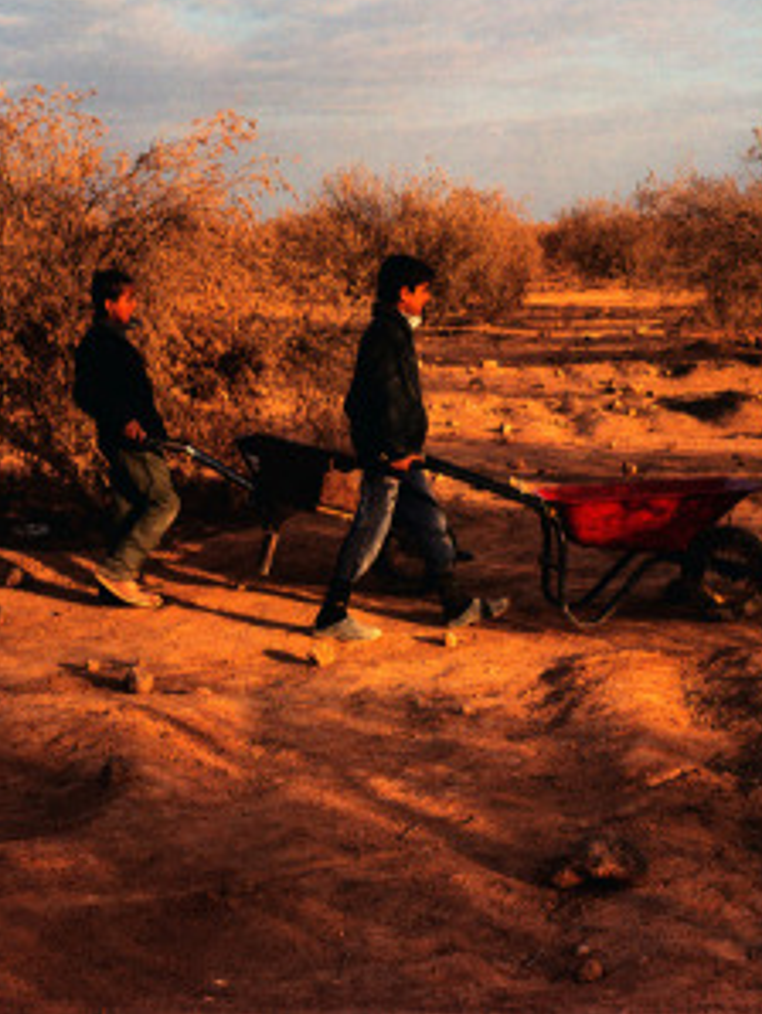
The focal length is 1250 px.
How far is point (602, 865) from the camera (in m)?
3.821
